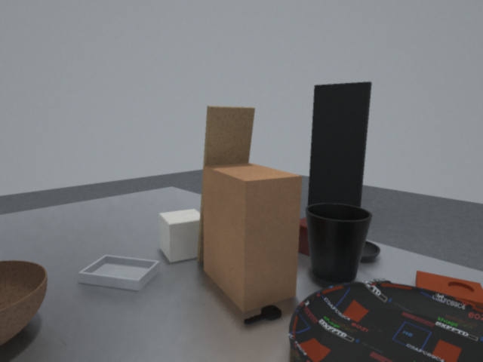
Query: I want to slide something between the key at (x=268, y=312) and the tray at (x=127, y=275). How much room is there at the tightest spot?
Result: 132 mm
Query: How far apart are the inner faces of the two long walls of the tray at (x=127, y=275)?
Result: 47 mm
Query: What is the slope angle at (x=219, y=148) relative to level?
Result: 80°
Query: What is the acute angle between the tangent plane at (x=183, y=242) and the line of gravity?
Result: 0°
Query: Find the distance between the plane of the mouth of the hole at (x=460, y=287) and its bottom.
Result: 5 mm
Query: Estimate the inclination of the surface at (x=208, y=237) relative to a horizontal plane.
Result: 90°
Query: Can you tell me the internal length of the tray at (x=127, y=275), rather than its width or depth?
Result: 72 mm
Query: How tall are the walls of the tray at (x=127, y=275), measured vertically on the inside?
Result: 10 mm
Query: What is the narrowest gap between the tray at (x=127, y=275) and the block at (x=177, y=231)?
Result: 23 mm
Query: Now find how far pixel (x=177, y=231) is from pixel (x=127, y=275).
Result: 83 mm
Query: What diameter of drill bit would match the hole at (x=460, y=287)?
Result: 25 mm
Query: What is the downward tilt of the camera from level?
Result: 11°
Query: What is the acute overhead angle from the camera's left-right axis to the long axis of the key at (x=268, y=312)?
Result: 31°
